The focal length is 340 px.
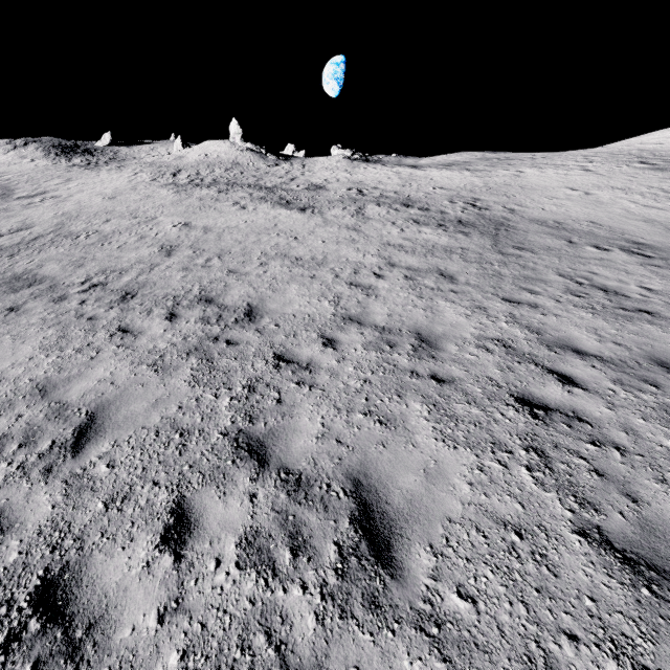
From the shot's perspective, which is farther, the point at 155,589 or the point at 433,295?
the point at 433,295

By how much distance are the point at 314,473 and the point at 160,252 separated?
40.4 ft

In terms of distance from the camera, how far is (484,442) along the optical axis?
168 inches

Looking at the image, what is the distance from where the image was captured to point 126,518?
3.50 metres

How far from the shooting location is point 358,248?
12.6 meters

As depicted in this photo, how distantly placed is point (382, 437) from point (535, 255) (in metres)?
10.1

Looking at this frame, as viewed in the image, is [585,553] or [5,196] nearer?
[585,553]

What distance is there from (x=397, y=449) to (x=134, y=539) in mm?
2957

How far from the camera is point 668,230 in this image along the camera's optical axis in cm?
1373

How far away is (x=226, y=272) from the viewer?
10.9 metres

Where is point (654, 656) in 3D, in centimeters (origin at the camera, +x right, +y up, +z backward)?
(228, -230, -239)

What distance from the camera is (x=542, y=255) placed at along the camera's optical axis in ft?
37.2

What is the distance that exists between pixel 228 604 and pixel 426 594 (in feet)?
5.41

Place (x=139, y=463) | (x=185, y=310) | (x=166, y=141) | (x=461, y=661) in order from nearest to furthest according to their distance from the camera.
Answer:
1. (x=461, y=661)
2. (x=139, y=463)
3. (x=185, y=310)
4. (x=166, y=141)

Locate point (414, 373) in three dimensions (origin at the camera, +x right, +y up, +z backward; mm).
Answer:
(1344, -650, -5695)

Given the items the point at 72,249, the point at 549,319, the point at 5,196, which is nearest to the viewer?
the point at 549,319

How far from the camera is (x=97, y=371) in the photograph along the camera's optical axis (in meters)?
6.09

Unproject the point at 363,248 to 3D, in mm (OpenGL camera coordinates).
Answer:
(1080, 3241, -12570)

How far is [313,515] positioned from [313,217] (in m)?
15.7

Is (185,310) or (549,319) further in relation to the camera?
(185,310)

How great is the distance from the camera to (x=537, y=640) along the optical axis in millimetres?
2500

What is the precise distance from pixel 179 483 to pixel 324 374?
269 cm

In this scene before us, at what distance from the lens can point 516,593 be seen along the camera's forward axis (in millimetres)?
2773
